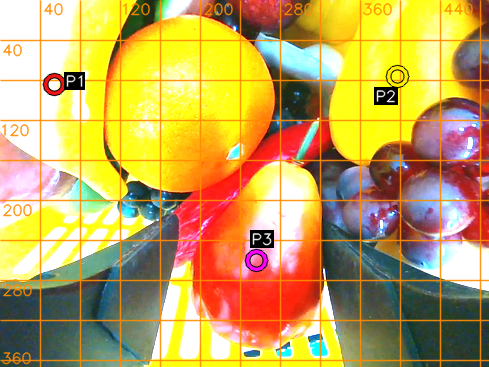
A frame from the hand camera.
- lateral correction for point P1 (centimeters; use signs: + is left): 5.8
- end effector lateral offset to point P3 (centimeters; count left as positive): -0.4
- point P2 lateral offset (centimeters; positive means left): -5.7
